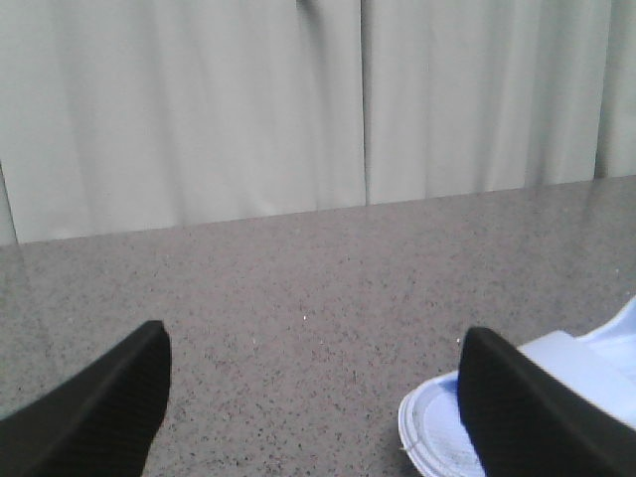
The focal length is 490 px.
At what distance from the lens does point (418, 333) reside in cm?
40.6

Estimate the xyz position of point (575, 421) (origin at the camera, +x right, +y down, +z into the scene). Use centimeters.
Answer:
(4.0, 3.2, 7.7)

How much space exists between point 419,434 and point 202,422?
5.66 inches

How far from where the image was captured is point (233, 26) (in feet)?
1.89

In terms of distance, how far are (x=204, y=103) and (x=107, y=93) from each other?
110mm

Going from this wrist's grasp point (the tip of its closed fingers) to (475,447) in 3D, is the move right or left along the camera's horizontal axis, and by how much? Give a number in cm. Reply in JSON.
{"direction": "right", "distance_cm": 3.4}

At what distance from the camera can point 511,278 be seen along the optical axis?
1.609 ft

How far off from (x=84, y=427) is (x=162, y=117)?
1.836 ft

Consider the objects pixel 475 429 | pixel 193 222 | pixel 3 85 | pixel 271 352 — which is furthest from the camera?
pixel 193 222

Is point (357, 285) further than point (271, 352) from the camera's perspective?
Yes

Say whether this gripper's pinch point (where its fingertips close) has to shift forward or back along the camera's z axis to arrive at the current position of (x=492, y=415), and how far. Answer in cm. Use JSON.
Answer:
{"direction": "back", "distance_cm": 1.9}

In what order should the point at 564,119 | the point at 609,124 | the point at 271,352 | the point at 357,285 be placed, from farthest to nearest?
the point at 609,124 > the point at 564,119 > the point at 357,285 > the point at 271,352

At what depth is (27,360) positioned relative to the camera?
382 millimetres

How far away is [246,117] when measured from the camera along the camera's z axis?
617 millimetres

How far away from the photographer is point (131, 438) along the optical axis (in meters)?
0.09

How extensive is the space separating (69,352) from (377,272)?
0.937ft

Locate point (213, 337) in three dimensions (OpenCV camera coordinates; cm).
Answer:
(-8.7, 9.8, 40.5)

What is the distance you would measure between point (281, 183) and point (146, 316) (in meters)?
0.27

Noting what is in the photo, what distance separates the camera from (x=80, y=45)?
1.711 ft

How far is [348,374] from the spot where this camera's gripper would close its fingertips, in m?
0.26

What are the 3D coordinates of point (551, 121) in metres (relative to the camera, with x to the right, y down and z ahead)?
(0.356, -0.148, 0.756)

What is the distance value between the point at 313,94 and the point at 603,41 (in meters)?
0.44

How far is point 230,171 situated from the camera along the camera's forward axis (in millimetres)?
640

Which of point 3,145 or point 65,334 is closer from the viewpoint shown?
point 65,334

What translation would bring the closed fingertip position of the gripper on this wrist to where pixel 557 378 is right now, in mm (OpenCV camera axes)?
(134, 56, 159)

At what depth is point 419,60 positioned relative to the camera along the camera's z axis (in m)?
0.64

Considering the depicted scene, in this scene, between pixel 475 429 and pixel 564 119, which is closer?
pixel 475 429
